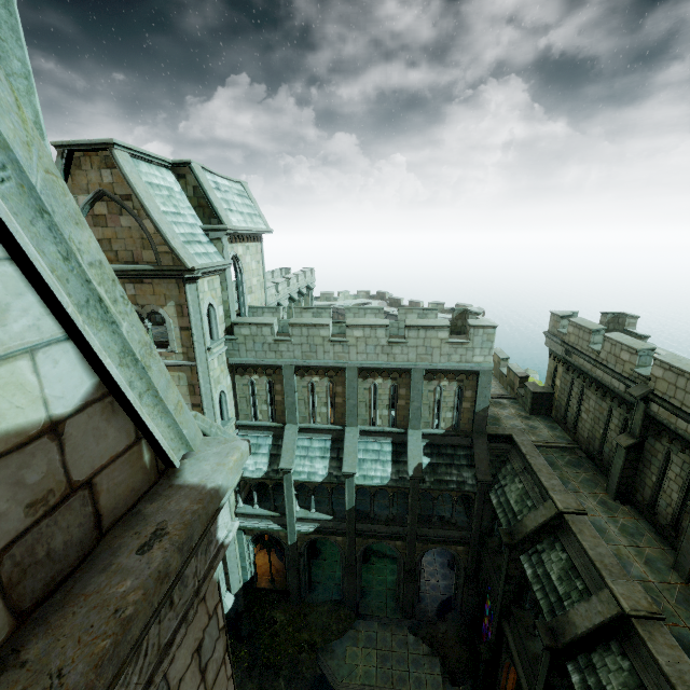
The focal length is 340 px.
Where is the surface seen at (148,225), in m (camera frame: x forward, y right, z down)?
(13.38, -7.63, -4.62)

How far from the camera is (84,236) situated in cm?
143

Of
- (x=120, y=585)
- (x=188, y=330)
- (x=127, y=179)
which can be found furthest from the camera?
(x=188, y=330)

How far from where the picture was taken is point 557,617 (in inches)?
400

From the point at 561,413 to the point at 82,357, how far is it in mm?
22157

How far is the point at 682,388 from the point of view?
36.5ft

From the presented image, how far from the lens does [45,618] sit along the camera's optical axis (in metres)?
1.36

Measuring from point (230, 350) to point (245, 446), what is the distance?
15750mm

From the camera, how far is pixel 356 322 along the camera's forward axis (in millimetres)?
16359

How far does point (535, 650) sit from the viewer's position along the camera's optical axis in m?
12.3

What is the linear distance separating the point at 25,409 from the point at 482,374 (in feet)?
55.6

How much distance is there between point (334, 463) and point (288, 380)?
4942 mm

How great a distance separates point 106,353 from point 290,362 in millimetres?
15748

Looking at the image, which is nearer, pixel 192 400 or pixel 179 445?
pixel 179 445

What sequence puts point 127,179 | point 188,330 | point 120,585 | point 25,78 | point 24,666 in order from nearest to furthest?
1. point 24,666
2. point 120,585
3. point 25,78
4. point 127,179
5. point 188,330

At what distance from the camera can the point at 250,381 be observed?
18.1 metres

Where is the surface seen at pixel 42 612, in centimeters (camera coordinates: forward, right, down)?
(138, -121, 107)

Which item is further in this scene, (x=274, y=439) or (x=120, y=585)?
(x=274, y=439)

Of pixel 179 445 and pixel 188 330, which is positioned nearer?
pixel 179 445

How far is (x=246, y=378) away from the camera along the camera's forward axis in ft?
59.3

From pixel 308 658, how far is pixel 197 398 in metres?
14.6

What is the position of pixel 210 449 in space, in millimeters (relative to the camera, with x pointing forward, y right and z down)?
(2447, -952, 738)

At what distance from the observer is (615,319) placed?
19.2 metres
